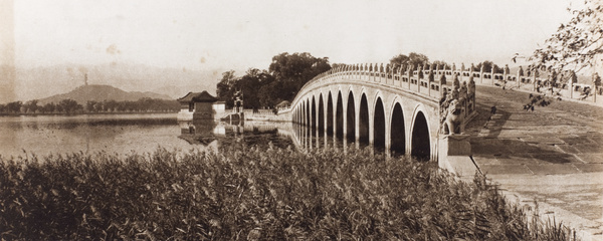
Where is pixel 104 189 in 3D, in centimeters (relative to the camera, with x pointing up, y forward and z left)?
(-153, 985, 438)

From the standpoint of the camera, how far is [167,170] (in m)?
11.7

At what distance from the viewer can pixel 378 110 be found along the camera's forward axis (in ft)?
90.9

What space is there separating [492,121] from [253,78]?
208 ft

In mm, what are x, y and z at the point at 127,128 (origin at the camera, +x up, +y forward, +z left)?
(-857, 50469, 19814)

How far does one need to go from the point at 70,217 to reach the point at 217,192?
2.86m

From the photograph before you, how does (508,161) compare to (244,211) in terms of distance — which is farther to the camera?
(508,161)

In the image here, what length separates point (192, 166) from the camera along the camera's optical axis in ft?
39.4

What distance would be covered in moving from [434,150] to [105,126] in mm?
46426

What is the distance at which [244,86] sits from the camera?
74812mm

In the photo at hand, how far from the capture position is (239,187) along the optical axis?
9.55 meters

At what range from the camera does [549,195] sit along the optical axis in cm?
737

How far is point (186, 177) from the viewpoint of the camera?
10852 mm

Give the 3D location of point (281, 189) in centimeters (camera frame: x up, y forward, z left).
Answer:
(-134, 866, 38)

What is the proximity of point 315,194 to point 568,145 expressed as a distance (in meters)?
6.81

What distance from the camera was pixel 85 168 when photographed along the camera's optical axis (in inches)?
465

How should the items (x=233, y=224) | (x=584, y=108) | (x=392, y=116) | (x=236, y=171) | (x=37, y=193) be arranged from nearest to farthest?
(x=233, y=224) < (x=37, y=193) < (x=236, y=171) < (x=584, y=108) < (x=392, y=116)

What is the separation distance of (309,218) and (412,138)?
47.9 ft

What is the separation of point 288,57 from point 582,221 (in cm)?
6716

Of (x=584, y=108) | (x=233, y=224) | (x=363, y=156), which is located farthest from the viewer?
(x=584, y=108)

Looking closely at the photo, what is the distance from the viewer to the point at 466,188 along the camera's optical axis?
779cm

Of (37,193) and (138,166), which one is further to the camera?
(138,166)

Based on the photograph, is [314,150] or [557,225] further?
[314,150]
